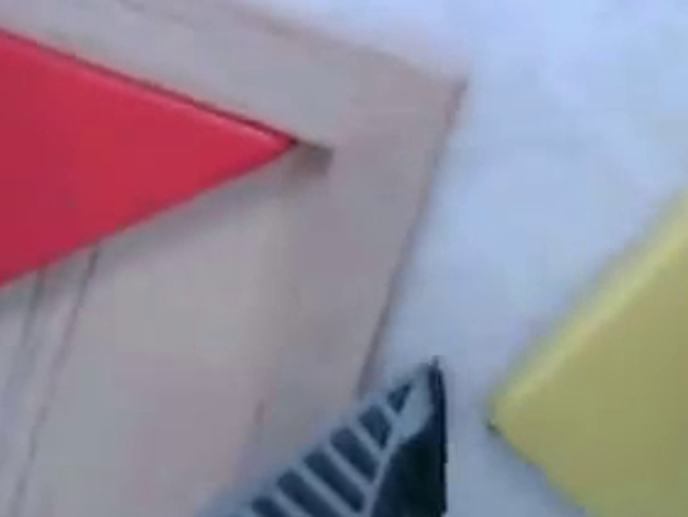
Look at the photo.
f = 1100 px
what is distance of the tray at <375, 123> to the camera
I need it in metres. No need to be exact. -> 0.11
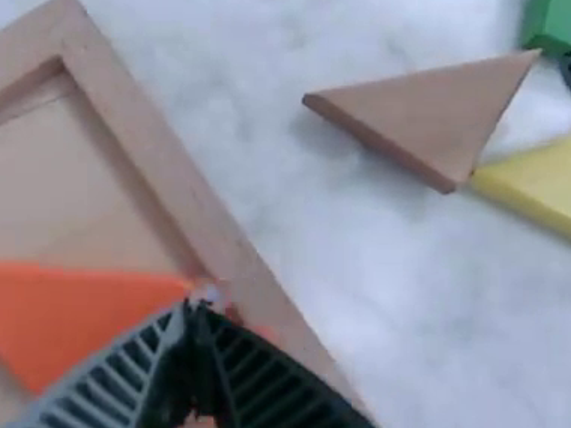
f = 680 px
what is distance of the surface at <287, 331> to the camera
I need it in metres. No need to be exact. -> 0.13
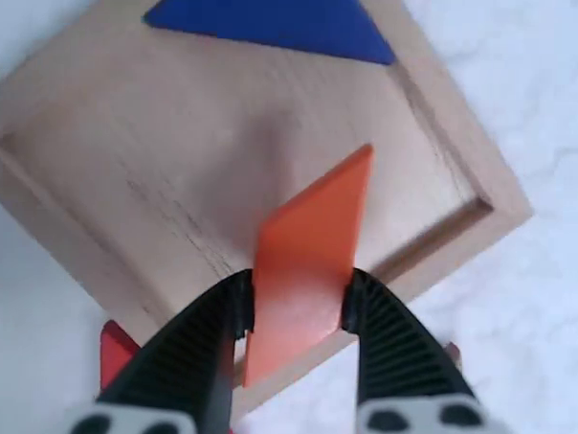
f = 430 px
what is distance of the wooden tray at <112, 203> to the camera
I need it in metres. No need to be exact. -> 0.13
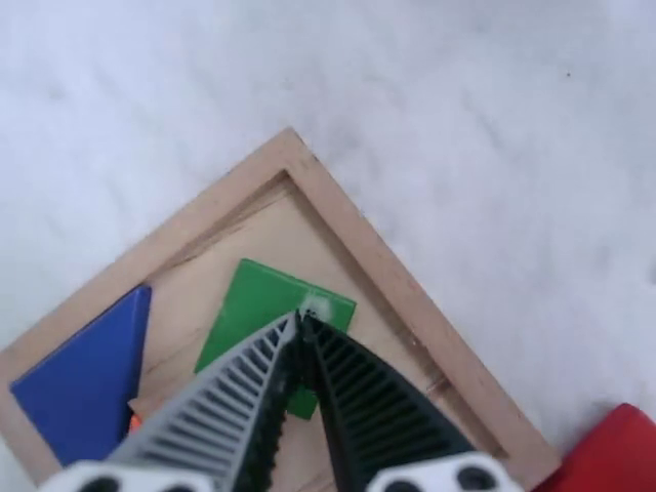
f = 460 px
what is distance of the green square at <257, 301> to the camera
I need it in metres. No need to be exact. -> 0.13
